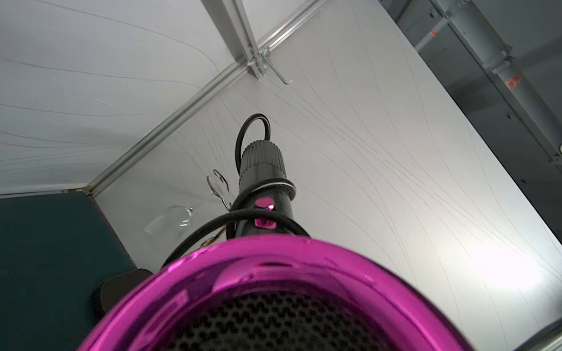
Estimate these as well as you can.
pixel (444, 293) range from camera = 0.820m
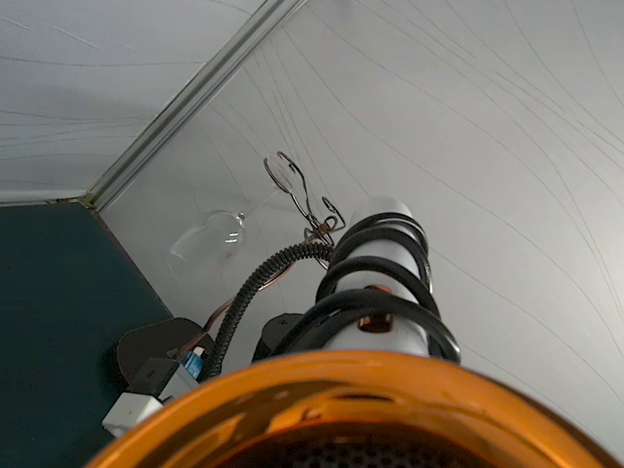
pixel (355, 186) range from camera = 0.803m
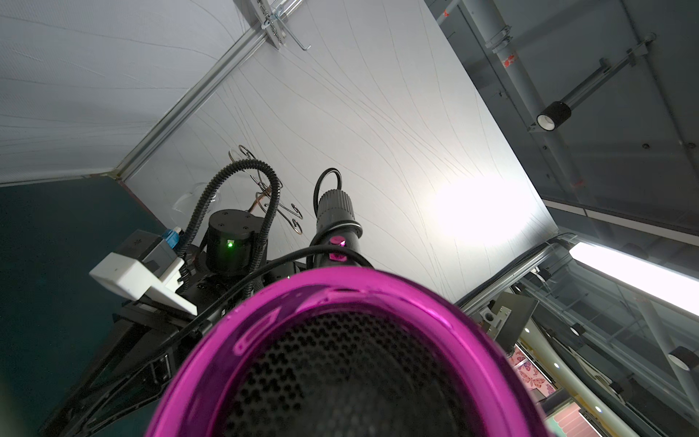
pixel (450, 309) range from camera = 0.066m
